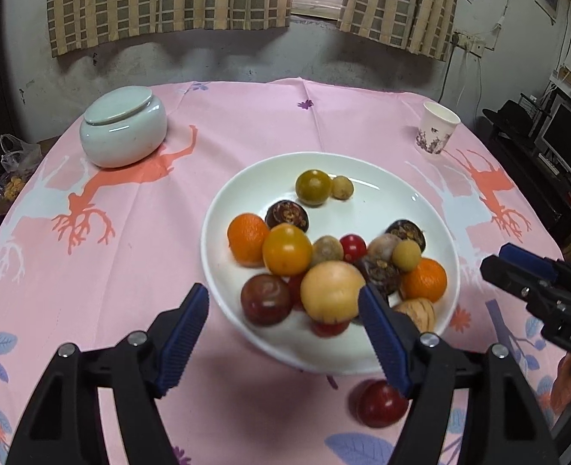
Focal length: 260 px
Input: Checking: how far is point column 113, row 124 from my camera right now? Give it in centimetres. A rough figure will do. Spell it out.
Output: Twenty-six centimetres
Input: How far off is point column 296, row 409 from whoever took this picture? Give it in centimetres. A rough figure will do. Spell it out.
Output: Seventeen centimetres
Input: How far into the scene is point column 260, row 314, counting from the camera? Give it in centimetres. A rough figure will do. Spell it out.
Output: Eighteen centimetres
